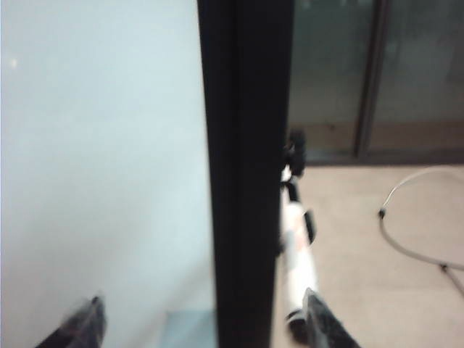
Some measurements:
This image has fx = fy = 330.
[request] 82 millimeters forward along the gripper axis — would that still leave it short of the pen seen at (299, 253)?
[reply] No
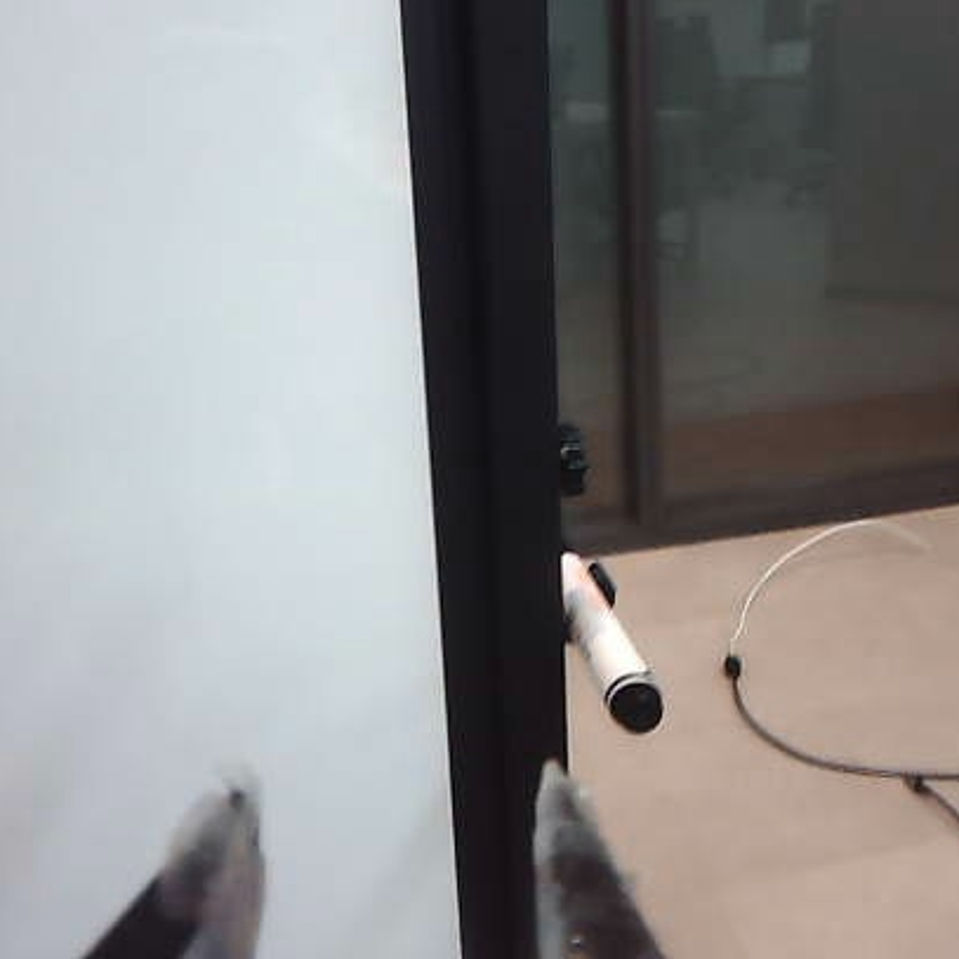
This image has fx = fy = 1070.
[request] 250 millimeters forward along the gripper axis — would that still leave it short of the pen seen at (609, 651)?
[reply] No
